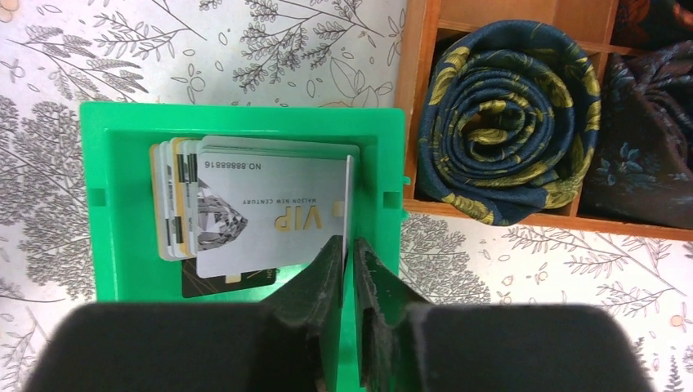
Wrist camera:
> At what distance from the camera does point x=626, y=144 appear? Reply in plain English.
The distance from the camera to point x=626, y=144 is 14.8 centimeters.
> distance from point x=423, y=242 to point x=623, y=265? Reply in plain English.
The real-world distance between point x=423, y=242 and point x=623, y=265 is approximately 13.8 centimeters.
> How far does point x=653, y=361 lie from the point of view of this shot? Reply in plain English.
The distance from the camera to point x=653, y=361 is 24.6 centimeters.
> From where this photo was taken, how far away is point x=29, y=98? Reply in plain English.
The range from the camera to point x=29, y=98 is 19.6 centimeters.
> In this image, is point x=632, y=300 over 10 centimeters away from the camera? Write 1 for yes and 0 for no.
1
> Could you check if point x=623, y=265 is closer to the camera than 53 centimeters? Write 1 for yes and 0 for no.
1
